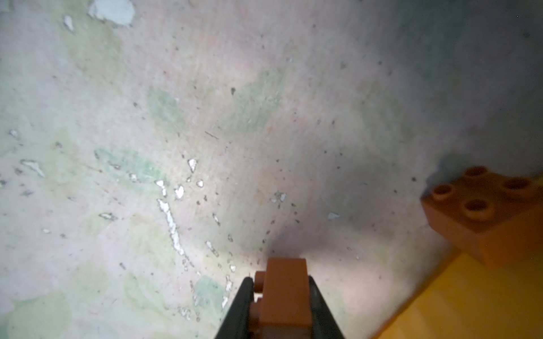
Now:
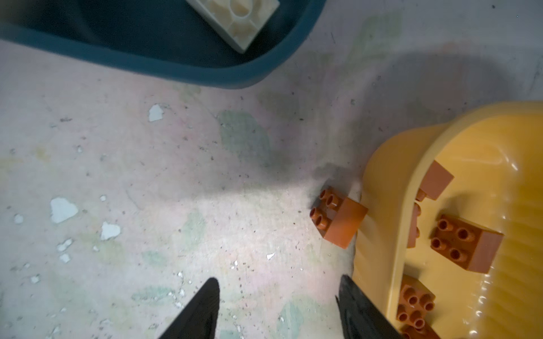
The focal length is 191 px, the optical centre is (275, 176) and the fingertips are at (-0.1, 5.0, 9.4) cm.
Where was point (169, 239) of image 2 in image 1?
[207, 94]
